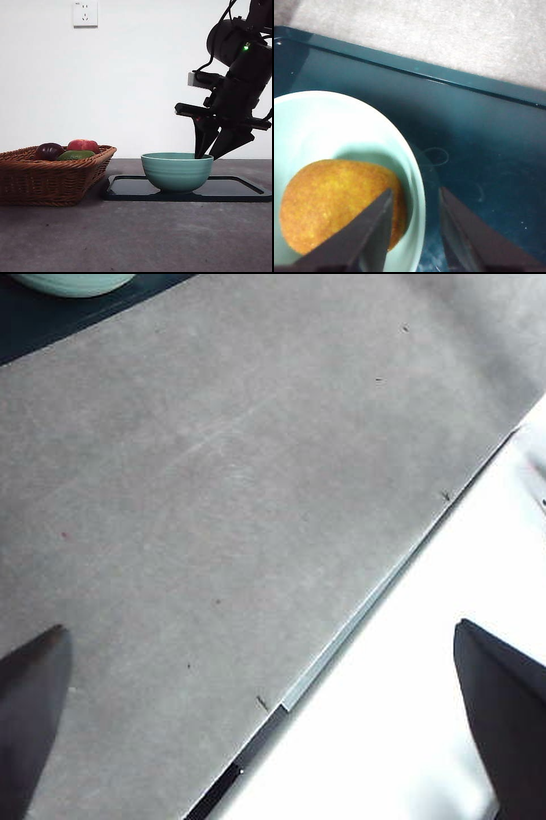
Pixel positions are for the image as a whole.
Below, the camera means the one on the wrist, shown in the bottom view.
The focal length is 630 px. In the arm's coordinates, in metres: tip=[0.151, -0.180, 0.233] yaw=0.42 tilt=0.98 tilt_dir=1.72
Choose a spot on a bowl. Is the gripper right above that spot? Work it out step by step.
Bowl: at (47, 274)
Where the gripper would land: (99, 787)
Offset right in the image: about -0.074 m
Offset up in the image: about 0.261 m
Image right, in the arm's axes = (cos(yaw), sin(yaw)) = (cos(0.42), sin(0.42)) = (0.913, 0.408)
Image up, in the arm's axes = (-sin(yaw), cos(yaw)) = (-0.408, 0.913)
Move = offset right * image right + offset up * image up = -0.074 * (0.913, 0.408) + 0.261 * (-0.408, 0.913) = (-0.174, 0.208) m
New position = tip + move = (0.151, -0.180) + (-0.174, 0.208) = (-0.023, 0.028) m
Distance to move = sqrt((-0.174)^2 + 0.208^2) = 0.271 m
Lined up (within 0.02 m)? 0.271 >= 0.02, so no
